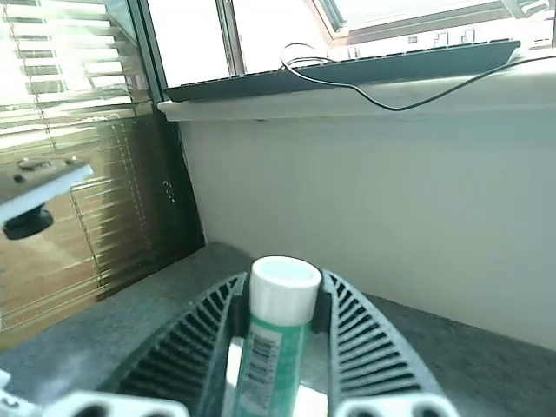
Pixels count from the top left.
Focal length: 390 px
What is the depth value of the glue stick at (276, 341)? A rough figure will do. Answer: Approx. 12 cm.
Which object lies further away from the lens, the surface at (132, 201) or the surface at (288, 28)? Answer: The surface at (288, 28).
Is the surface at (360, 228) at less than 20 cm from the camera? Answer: No.
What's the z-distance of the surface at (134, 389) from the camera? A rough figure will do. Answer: Approx. 8 cm.
